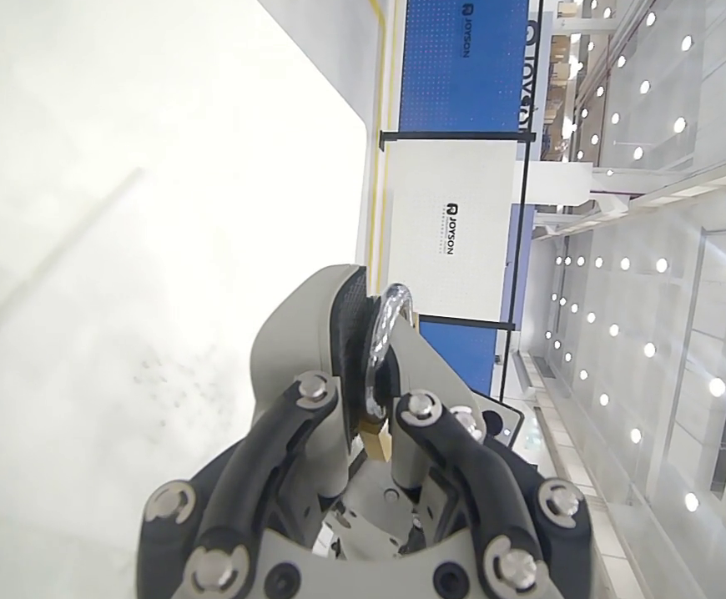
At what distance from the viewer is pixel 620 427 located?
6353mm

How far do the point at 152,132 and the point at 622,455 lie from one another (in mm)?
7864

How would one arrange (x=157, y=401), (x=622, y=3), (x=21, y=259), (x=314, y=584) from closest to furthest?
1. (x=314, y=584)
2. (x=21, y=259)
3. (x=157, y=401)
4. (x=622, y=3)

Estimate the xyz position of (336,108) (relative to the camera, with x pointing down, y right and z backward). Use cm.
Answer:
(-26.0, -3.6, -54.6)

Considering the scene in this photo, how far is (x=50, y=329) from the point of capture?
0.21 metres

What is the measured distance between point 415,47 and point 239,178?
306.3 centimetres

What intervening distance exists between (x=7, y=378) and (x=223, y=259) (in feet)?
0.60

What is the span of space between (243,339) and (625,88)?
8.60 metres

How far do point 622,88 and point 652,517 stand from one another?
6.98m

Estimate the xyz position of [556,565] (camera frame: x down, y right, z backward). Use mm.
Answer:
(46, 33, -65)

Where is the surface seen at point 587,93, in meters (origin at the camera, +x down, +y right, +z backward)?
(-3.755, 4.063, -6.993)

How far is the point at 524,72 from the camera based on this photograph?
268.7 cm

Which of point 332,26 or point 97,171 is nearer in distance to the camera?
point 97,171

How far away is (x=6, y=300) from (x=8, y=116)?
0.285 ft

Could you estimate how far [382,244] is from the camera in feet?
10.55

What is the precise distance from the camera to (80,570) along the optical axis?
0.25 metres

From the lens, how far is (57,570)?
0.23 m

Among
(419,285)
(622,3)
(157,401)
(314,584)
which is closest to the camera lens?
(314,584)

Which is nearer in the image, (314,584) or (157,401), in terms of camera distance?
(314,584)

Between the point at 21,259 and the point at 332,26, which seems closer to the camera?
the point at 21,259

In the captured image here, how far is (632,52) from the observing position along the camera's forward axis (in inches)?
254.19

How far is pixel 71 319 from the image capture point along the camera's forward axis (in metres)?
0.23

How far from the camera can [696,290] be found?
532.5 centimetres
